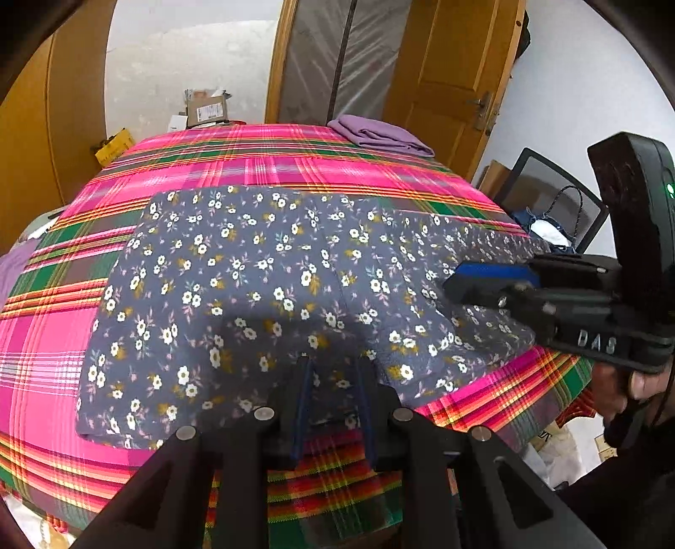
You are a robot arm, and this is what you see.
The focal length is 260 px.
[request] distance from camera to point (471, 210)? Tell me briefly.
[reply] Seen from the camera, point (471, 210) lies at a depth of 35.8 cm.
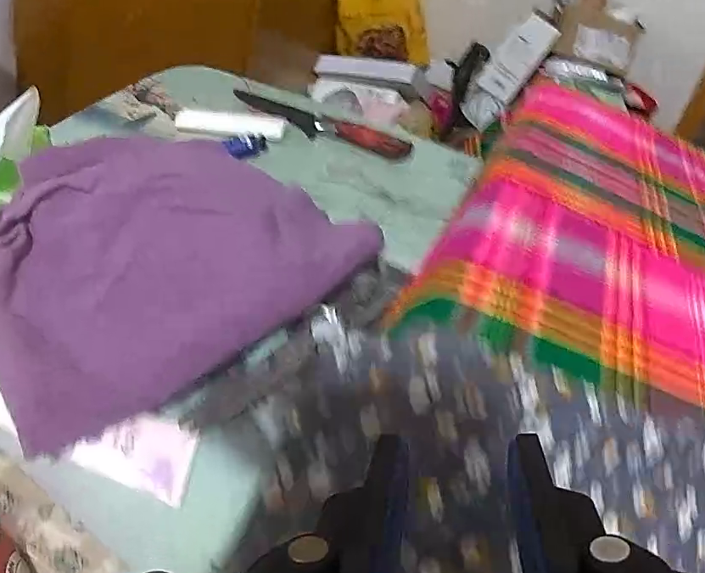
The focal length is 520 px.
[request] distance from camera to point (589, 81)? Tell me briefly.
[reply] Seen from the camera, point (589, 81) lies at a depth of 103.4 cm.
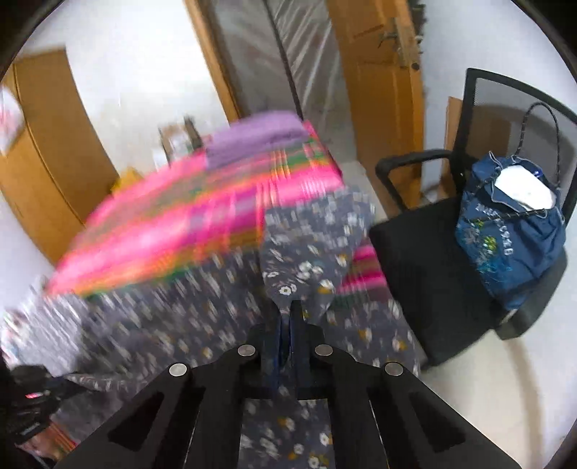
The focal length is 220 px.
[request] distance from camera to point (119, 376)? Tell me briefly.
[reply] Seen from the camera, point (119, 376) lies at a depth of 14.1 cm.
